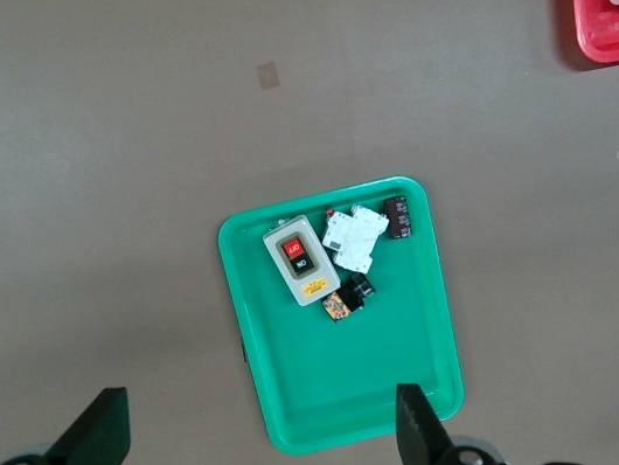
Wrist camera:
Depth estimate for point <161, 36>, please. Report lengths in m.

0.524 meters

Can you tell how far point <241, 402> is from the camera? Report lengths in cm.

60.9 centimeters

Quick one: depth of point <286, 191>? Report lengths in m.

0.565 meters

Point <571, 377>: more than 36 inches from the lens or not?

No

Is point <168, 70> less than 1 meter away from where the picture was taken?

Yes

